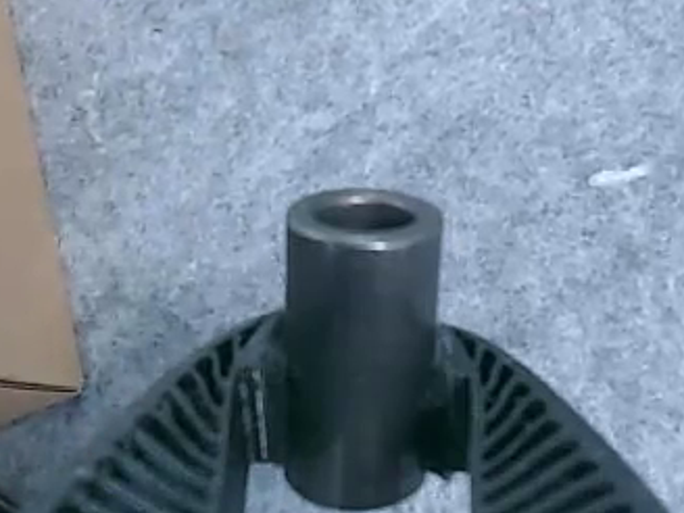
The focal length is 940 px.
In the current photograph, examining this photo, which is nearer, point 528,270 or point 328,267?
point 328,267

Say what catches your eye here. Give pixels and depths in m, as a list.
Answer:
- upright dark sleeve [361,292]: 0.116 m

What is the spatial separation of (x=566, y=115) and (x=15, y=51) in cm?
14.8

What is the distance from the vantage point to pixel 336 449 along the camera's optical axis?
122mm

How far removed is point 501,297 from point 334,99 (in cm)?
6.4

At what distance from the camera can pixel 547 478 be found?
0.099 m

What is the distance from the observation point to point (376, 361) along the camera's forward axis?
0.390ft

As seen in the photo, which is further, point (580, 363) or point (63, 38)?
point (63, 38)

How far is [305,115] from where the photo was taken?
0.230 meters

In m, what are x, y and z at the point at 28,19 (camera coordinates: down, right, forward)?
(-0.065, -0.086, 0.261)

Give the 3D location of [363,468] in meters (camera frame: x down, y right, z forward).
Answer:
(0.027, 0.003, 0.122)

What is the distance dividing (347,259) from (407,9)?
0.130 m

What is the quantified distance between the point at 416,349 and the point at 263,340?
0.066ft

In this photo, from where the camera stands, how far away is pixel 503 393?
0.114 m

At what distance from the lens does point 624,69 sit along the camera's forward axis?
0.209 m

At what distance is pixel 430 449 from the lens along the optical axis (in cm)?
12.4

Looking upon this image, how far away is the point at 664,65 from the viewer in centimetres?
20.6

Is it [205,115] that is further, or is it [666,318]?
[205,115]
